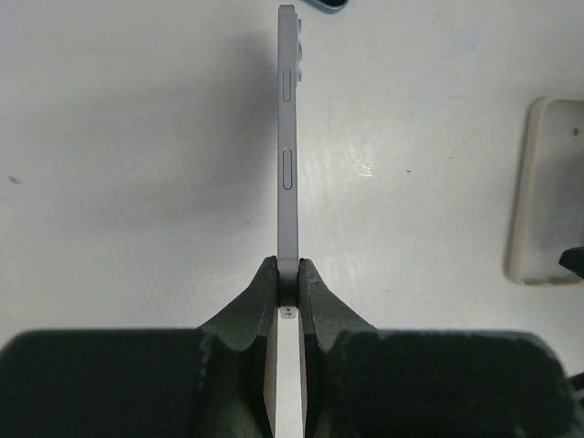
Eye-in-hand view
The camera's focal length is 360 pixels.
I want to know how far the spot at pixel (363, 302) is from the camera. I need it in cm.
about 27.0 cm
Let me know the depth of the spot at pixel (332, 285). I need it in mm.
about 262 mm
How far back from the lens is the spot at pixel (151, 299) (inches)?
about 9.4 in
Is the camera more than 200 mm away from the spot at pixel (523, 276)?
yes
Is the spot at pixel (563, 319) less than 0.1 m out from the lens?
no
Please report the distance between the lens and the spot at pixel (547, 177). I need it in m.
about 0.284 m
